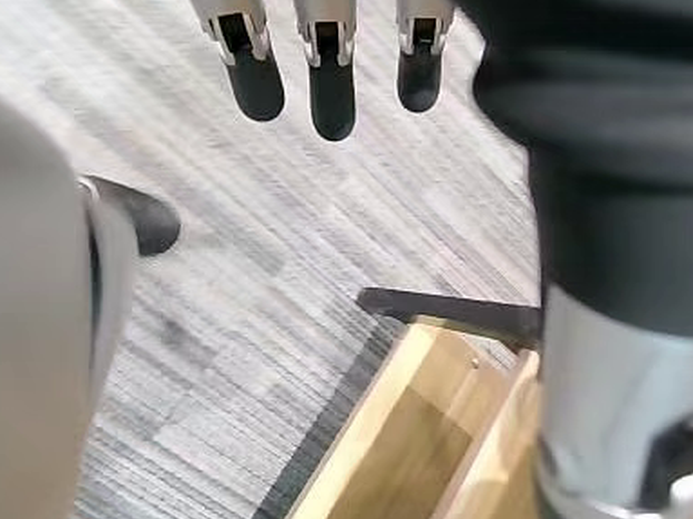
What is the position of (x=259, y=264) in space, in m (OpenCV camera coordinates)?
(-0.093, 0.004, 0.591)

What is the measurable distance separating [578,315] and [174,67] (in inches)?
22.11

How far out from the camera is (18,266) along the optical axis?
149 millimetres

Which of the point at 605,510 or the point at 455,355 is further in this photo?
the point at 455,355

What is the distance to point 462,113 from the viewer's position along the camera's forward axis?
706mm

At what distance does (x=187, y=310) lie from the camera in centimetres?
55.8

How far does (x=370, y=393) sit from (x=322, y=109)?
0.413m

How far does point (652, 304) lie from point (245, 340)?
0.548m

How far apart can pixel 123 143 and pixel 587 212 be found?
543 millimetres

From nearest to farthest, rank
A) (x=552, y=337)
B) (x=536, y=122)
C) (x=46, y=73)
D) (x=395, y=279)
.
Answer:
(x=536, y=122), (x=552, y=337), (x=46, y=73), (x=395, y=279)

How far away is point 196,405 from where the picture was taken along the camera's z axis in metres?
0.565

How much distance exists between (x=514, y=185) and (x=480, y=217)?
0.076 m

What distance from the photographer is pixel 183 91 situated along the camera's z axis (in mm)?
553

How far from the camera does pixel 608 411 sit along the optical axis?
3.00 inches

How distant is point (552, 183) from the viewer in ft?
0.197

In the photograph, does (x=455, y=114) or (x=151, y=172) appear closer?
(x=151, y=172)

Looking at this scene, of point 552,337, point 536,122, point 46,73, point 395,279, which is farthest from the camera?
point 395,279

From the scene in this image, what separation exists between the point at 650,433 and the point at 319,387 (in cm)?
56.4

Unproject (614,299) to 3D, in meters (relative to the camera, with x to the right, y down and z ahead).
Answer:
(0.031, 0.004, 0.064)

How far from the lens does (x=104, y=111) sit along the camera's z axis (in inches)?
20.57

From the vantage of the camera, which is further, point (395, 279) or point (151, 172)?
point (395, 279)

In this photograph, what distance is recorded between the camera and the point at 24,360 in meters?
0.150

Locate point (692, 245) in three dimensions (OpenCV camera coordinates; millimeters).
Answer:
(35, -2, 56)
